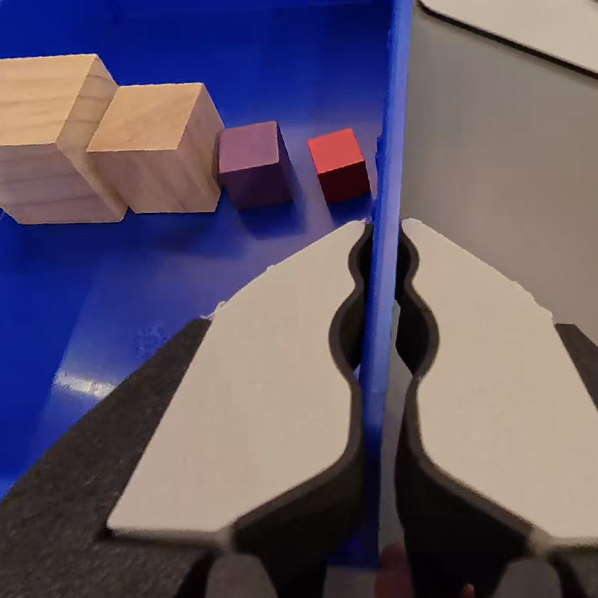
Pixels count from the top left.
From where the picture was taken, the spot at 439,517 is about 7.0 centimeters away.
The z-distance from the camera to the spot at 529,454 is 6.9 centimeters.
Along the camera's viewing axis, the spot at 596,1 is 26.0 centimeters out.
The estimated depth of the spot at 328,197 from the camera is 23.8 centimeters.
